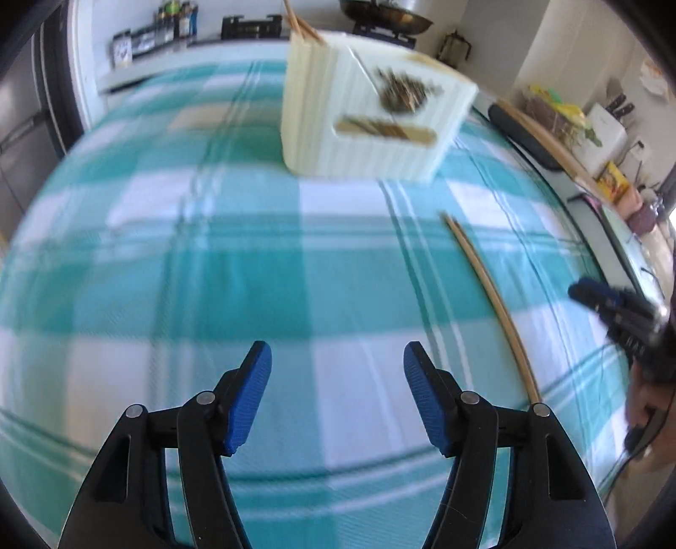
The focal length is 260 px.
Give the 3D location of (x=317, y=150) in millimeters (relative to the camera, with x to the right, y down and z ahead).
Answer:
(-15, -106, 196)

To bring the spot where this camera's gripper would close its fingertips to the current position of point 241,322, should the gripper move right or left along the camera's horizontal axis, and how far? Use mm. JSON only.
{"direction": "left", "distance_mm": 56}

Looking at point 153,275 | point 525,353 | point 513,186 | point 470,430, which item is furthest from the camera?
point 513,186

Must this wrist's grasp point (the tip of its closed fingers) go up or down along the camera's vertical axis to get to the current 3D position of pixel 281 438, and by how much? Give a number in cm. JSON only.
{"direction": "down", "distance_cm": 4.9}

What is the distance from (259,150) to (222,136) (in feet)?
0.196

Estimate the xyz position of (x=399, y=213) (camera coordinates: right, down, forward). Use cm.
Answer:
(5.6, -5.9, 22.1)

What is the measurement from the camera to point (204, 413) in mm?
65

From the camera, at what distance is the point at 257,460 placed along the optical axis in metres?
0.108

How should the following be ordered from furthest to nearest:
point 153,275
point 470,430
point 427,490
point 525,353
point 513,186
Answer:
point 513,186
point 525,353
point 153,275
point 427,490
point 470,430

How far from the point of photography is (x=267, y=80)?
0.363m

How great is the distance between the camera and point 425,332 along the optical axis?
16.6 centimetres

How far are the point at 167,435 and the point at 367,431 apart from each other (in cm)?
10.5

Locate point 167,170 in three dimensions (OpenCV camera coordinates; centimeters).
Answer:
(-16.5, -10.7, 20.2)

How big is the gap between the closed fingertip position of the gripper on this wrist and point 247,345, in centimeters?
5.2

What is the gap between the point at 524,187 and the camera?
1.092ft

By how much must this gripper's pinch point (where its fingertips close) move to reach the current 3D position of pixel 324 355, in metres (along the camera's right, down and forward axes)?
(-0.006, 0.009, 0.016)

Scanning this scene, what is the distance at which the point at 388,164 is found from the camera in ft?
0.728

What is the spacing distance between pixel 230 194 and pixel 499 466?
0.295m

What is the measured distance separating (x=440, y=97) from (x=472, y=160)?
21.0 centimetres

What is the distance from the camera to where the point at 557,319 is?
200mm

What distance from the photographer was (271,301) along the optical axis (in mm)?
158

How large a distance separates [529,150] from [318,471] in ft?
1.997

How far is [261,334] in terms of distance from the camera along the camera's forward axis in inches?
5.76

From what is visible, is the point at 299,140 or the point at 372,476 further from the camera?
the point at 299,140

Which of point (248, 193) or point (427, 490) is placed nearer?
point (427, 490)

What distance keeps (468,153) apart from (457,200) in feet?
0.509

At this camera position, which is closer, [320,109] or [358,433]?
[358,433]
